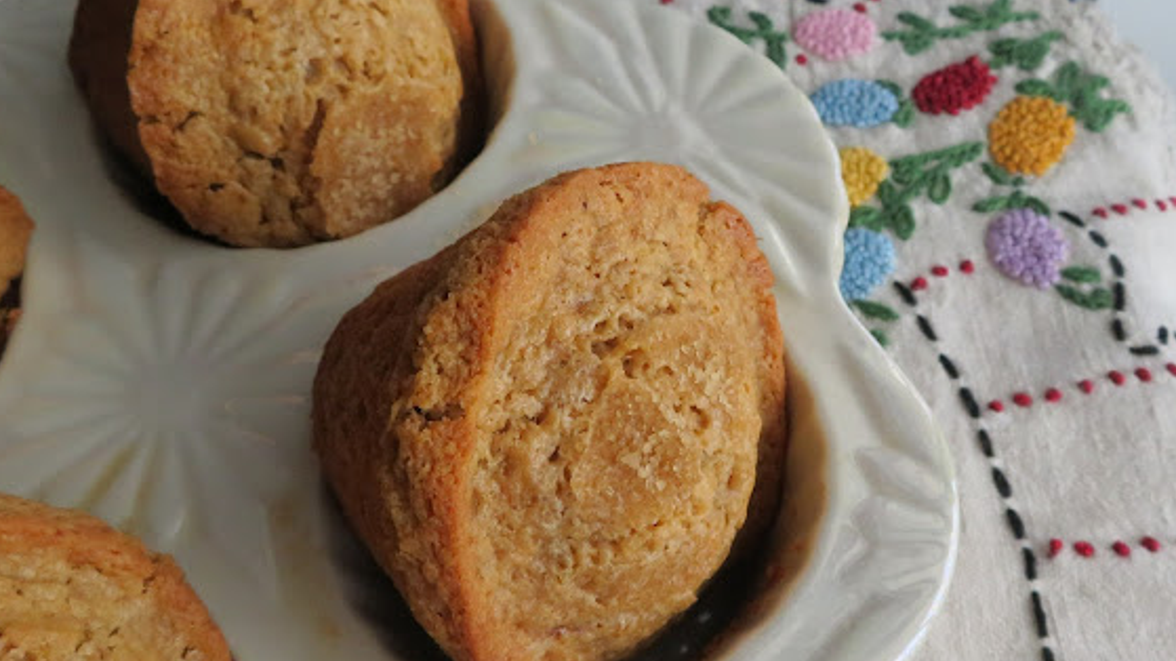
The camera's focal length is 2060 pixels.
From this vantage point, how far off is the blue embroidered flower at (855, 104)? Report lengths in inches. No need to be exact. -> 16 inches
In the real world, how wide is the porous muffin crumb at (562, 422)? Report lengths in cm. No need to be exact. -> 7 centimetres
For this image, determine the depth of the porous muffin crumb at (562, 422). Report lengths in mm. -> 278 millimetres
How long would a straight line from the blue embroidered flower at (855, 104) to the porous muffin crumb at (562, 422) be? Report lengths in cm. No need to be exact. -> 15 centimetres
